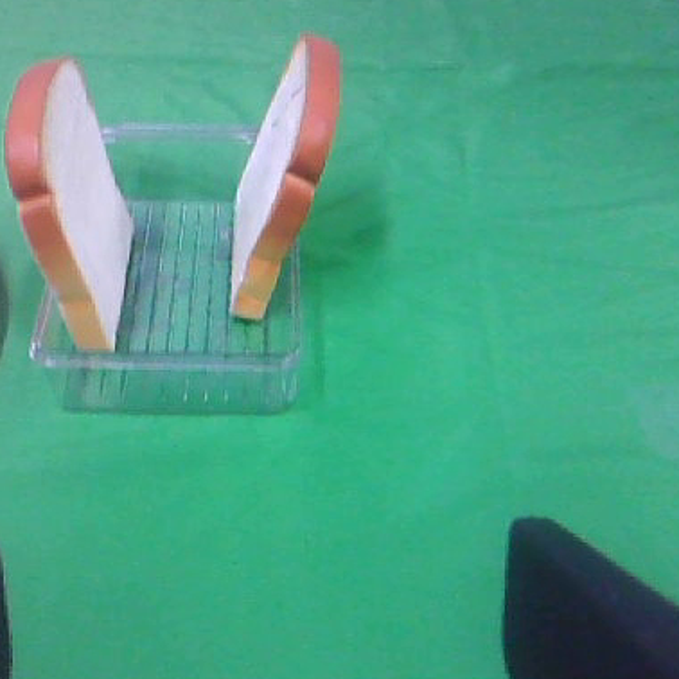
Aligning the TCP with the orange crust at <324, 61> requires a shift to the right.
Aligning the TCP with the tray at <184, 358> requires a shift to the left.
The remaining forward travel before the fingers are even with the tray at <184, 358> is 30.6 cm.
